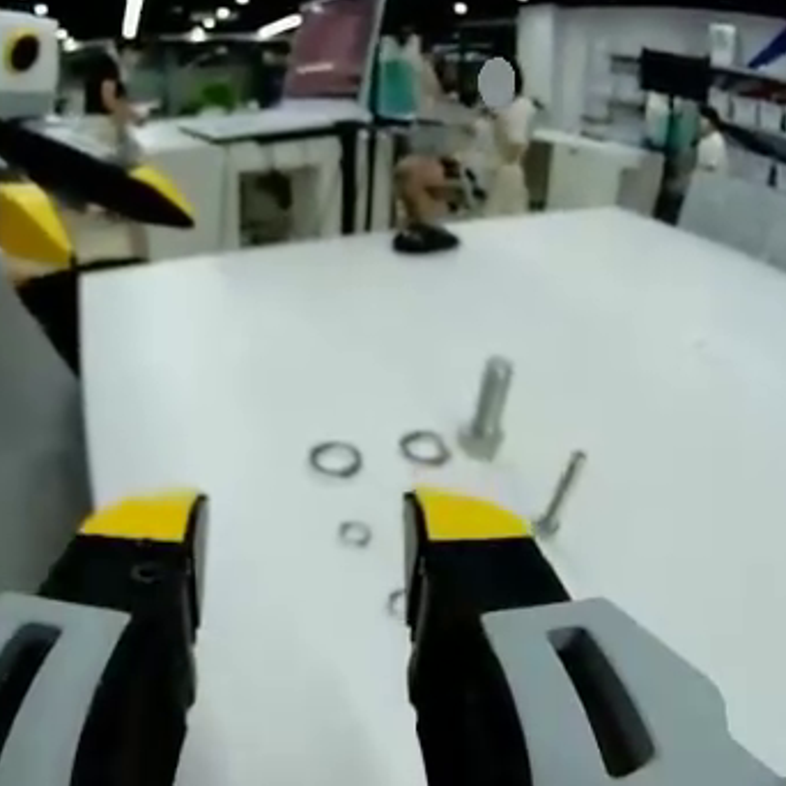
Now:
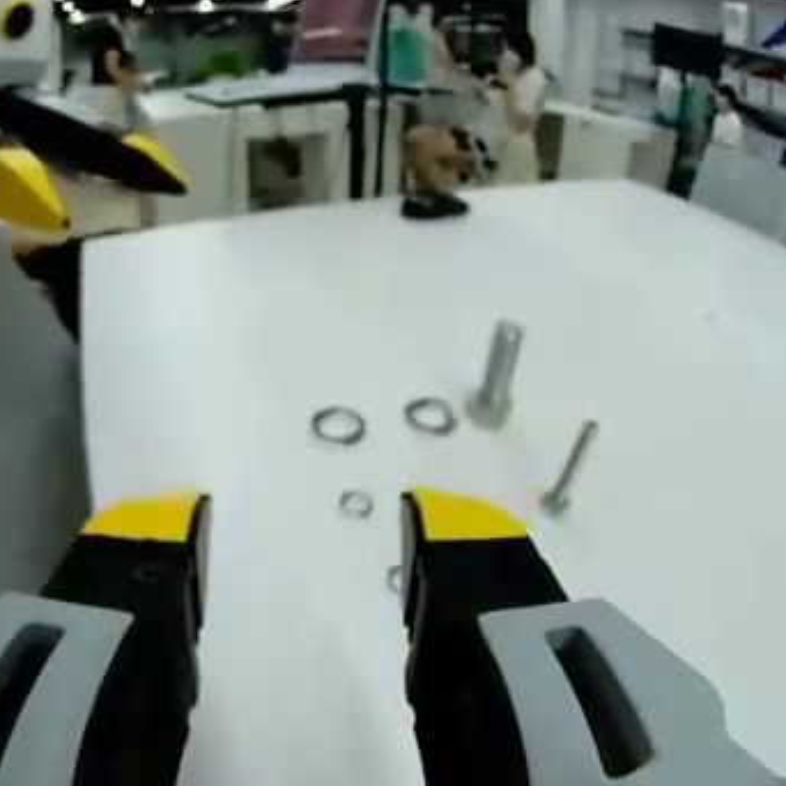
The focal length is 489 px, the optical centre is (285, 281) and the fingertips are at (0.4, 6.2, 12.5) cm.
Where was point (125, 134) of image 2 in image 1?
[131, 167]
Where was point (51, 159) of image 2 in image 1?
[57, 192]
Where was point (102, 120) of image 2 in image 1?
[107, 153]
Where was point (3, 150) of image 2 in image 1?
[10, 184]
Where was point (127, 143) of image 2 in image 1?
[135, 177]
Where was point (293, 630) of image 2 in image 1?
[293, 656]
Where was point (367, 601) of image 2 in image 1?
[366, 628]
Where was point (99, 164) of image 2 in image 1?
[105, 196]
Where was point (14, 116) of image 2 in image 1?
[21, 148]
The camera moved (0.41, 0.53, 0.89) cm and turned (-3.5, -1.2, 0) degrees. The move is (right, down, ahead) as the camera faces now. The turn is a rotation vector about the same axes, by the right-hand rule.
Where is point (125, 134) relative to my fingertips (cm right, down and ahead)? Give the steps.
In image 1: (131, 167)
Lens distortion: too large to triangulate
Depth by eye ≈ 26.8 cm
Right of the camera ≈ -9.4 cm
Down from the camera ≈ -8.7 cm
Offset = (right, down, depth) - fingertips = (-9.4, -8.7, 26.8) - (0.4, 6.2, 12.5) = (-9.8, -14.9, 14.3) cm
Between the fingers? no
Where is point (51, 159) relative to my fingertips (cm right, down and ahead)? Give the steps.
In image 1: (57, 192)
Lens distortion: too large to triangulate
Depth by eye ≈ 26.9 cm
Right of the camera ≈ -14.3 cm
Down from the camera ≈ -7.5 cm
Offset = (right, down, depth) - fingertips = (-14.3, -7.5, 26.9) - (0.4, 6.2, 12.5) = (-14.7, -13.7, 14.4) cm
Between the fingers? no
